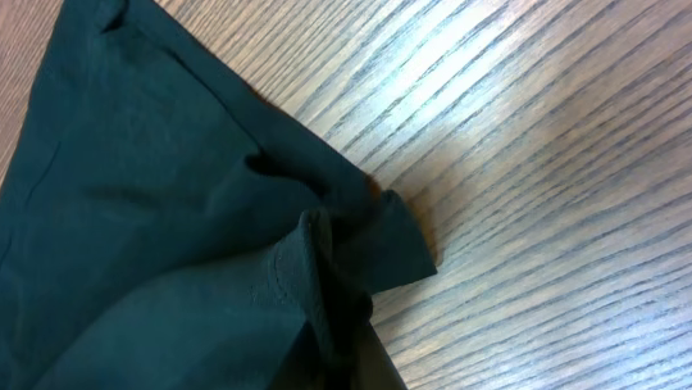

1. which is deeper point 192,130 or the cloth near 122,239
the cloth near 122,239
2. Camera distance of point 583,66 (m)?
0.174 m
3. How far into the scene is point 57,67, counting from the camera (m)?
0.264 m
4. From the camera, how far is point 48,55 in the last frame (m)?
0.265 m
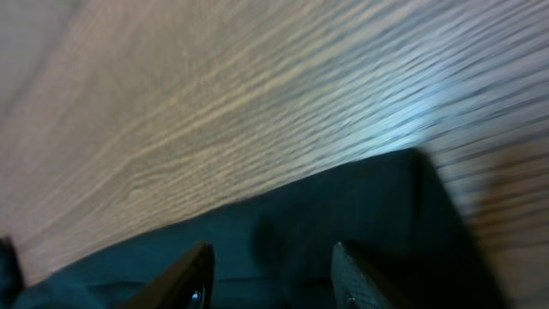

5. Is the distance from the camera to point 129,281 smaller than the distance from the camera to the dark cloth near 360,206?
no
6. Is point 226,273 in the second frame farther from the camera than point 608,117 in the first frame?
no
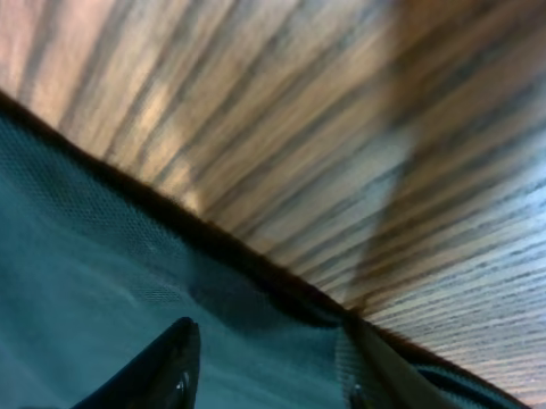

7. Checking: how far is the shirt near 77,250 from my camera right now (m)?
0.101 m
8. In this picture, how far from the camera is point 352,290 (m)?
0.085 m
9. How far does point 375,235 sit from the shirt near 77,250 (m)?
0.080 m
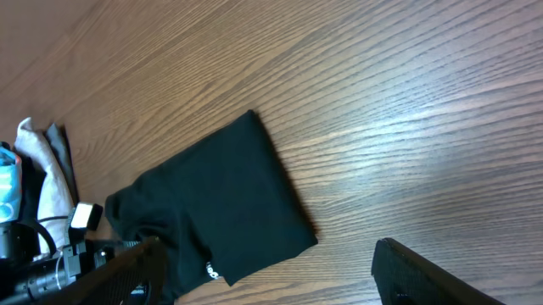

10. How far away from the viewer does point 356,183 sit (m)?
0.297 m
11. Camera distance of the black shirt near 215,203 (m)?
0.366 m
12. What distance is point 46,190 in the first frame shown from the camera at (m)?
0.301 m
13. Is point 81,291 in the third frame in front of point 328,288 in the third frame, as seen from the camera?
no
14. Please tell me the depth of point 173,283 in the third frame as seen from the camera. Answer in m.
0.099 m
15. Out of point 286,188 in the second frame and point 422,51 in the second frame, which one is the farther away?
point 286,188 in the second frame
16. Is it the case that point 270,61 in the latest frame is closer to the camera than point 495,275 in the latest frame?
no
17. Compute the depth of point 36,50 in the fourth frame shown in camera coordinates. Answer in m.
0.656 m
